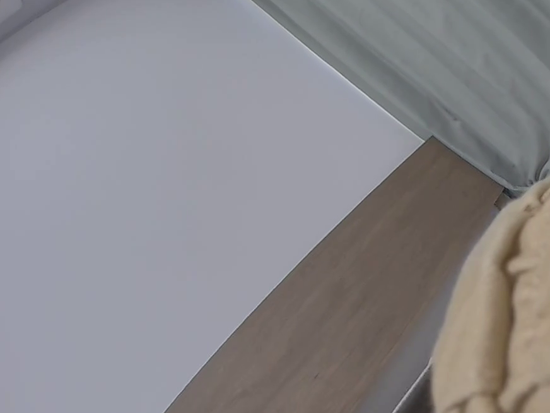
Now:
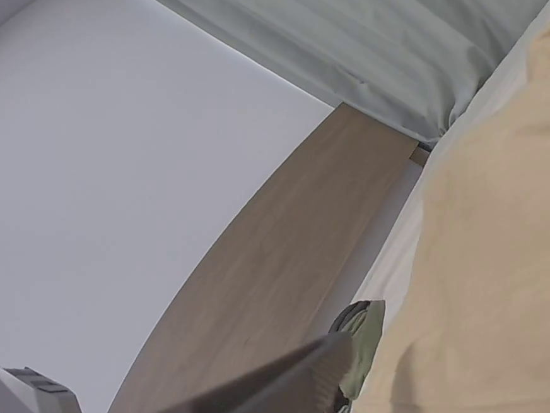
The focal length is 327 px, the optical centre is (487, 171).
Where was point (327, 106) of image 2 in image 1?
[417, 138]
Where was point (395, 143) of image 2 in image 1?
[482, 188]
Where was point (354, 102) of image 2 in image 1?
[444, 138]
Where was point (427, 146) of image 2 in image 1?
[512, 193]
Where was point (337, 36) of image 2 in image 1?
[440, 72]
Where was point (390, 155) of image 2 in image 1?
[476, 199]
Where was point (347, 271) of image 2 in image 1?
[425, 317]
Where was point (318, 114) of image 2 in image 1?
[408, 145]
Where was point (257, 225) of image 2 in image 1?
[339, 257]
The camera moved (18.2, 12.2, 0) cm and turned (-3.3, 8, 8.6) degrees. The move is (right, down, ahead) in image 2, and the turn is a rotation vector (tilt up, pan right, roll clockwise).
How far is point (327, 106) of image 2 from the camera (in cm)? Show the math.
Same point in image 1: (417, 138)
Lens distortion: too large to triangulate
Depth ≈ 137.7 cm
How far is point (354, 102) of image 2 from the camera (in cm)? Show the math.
Same point in image 1: (444, 138)
Lens distortion: too large to triangulate
Depth ≈ 134.2 cm
